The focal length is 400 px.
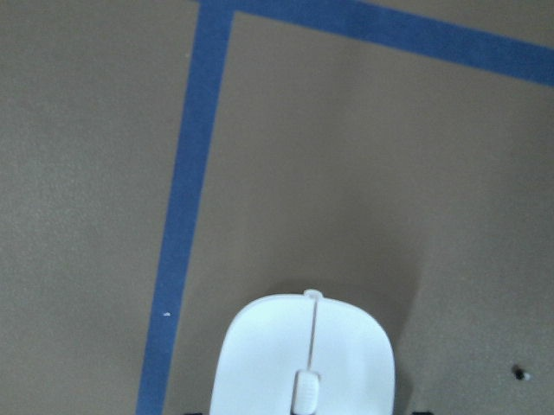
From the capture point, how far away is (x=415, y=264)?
5.50 inches

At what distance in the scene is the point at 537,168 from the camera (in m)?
0.129

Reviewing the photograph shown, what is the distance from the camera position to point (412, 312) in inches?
5.70

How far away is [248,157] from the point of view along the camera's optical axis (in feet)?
0.433

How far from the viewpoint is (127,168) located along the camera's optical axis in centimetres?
13.4

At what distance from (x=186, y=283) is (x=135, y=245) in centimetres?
2.3

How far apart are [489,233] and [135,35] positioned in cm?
13.1

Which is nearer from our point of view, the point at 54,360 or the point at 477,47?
the point at 477,47

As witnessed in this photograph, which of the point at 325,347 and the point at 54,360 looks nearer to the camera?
the point at 325,347

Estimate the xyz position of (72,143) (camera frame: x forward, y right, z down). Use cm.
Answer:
(13.3, -6.8, -2.2)

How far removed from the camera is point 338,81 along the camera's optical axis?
4.89 inches

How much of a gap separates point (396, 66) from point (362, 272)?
0.069m

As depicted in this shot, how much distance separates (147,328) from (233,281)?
0.038 metres

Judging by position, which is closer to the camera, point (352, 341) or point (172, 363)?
point (352, 341)

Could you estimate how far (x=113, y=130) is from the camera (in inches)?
5.15

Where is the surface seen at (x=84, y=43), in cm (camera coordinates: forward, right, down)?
(12.4, -5.9, -5.1)

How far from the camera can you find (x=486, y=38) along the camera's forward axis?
119 millimetres

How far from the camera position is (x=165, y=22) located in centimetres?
12.1

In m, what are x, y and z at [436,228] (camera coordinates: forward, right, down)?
(0.136, 0.054, 0.007)

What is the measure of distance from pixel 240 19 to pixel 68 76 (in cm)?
5.7

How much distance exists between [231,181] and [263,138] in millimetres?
18
